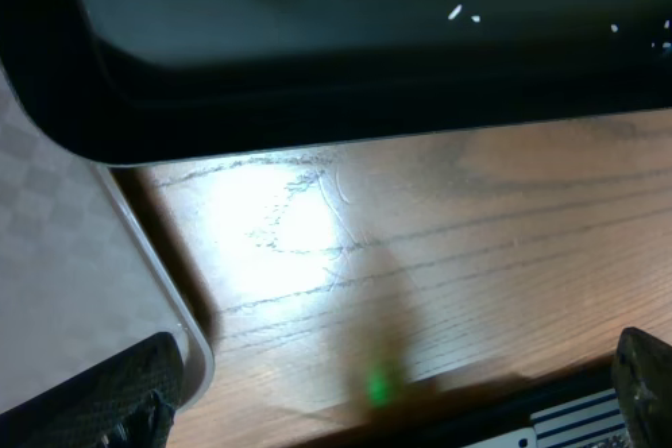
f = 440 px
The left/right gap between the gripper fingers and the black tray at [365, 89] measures 1.1 centimeters left.
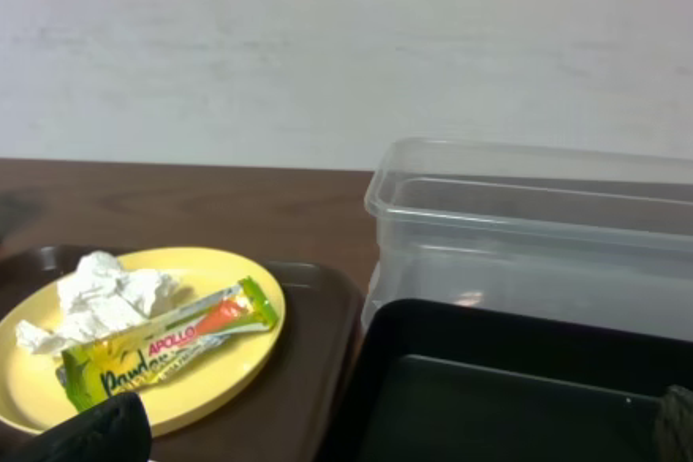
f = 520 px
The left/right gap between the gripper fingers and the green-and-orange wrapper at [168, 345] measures 14.3 centimeters left.
